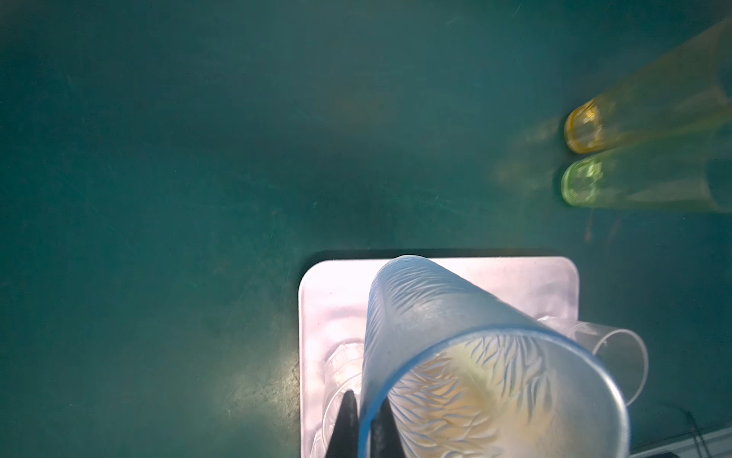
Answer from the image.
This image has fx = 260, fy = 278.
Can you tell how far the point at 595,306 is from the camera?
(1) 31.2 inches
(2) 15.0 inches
(2) 15.0 inches
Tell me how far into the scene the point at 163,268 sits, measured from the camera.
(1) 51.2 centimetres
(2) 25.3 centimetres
(2) 25.3 centimetres
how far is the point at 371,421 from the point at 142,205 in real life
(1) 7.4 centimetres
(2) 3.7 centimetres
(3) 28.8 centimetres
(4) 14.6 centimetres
(3) 28.8 centimetres
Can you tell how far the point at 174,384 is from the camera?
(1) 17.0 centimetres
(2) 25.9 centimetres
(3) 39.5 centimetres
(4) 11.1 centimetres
(2) 25.9 centimetres
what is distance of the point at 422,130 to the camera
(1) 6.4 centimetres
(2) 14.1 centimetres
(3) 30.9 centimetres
(3) 30.9 centimetres
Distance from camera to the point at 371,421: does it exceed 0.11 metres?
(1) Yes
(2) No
(2) No
